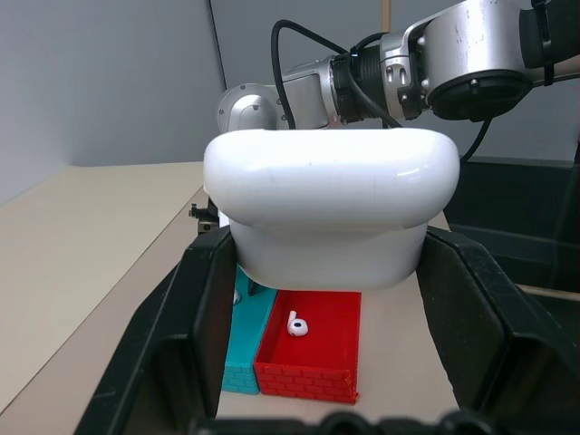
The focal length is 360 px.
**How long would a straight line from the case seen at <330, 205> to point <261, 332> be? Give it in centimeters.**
About 21.8 cm apart.

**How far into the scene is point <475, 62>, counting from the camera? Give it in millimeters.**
Roughly 233 mm from the viewpoint.

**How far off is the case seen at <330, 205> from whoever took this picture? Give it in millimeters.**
Looks like 74 mm.

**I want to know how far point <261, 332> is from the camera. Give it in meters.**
Maybe 0.271 m.

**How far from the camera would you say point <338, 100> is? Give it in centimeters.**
It's 29.0 cm away.

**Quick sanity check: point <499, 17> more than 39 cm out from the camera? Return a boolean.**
False

